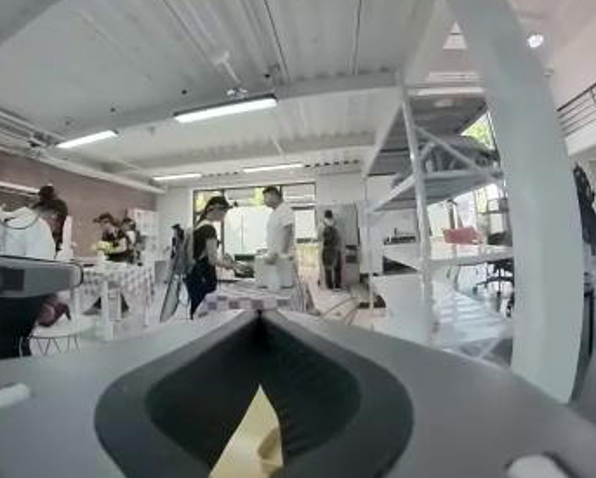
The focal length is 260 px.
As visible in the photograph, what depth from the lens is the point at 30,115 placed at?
89.99 inches

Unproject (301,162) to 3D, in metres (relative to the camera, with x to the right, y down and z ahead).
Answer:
(0.079, -1.341, 4.505)

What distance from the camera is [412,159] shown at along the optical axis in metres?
1.204

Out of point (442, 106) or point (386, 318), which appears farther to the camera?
point (386, 318)

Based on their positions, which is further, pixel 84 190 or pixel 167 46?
pixel 84 190

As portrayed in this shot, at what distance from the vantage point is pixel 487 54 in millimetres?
972

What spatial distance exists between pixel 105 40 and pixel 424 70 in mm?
2988

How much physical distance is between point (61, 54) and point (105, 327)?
9.515 feet

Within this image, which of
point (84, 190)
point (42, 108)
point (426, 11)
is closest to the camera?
point (426, 11)

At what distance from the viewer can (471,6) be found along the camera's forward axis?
92.6cm

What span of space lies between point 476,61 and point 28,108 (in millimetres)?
4791

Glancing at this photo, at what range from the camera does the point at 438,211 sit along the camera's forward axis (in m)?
6.002

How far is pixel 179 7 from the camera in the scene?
4.409ft

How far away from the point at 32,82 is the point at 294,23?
9.823 ft

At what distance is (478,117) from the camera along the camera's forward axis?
1.439 m

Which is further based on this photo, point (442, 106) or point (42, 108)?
point (42, 108)

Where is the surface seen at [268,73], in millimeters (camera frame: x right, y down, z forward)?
(-282, -1738, 2396)

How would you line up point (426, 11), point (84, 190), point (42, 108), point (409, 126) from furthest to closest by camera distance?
point (84, 190), point (42, 108), point (426, 11), point (409, 126)

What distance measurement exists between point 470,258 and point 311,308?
63.43 inches

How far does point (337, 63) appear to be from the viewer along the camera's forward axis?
2305 mm

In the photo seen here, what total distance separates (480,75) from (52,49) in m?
3.363

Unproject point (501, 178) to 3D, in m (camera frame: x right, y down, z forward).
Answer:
(1.044, -0.257, 1.162)

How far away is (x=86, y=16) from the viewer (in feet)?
3.788
